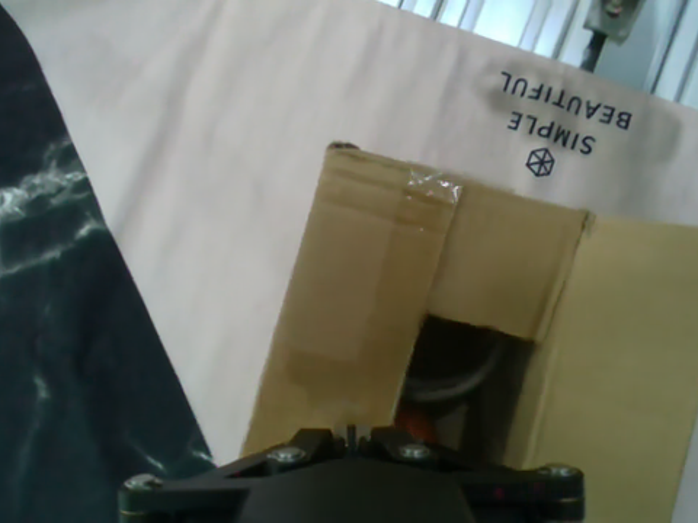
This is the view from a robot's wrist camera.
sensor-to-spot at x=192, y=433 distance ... 392 mm
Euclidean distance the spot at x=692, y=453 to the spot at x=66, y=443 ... 368 mm
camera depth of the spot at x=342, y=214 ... 229 mm
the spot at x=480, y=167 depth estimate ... 400 mm
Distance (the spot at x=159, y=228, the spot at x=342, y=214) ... 206 mm
